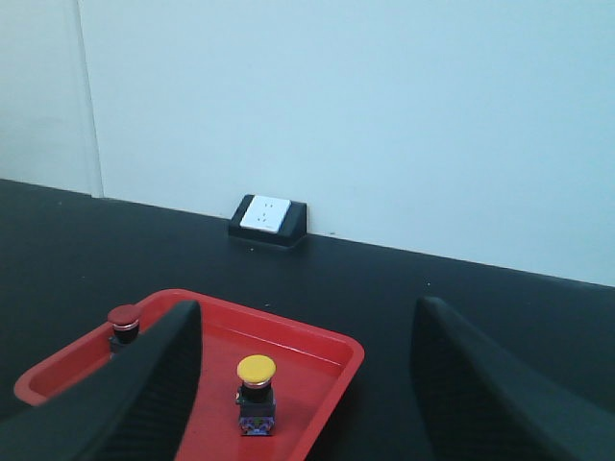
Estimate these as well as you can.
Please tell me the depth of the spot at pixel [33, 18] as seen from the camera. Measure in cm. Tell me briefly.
Roughly 110.8cm from the viewpoint.
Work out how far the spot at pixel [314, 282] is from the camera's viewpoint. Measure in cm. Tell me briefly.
It's roughly 81.9cm from the lens.
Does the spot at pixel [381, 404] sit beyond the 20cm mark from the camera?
yep
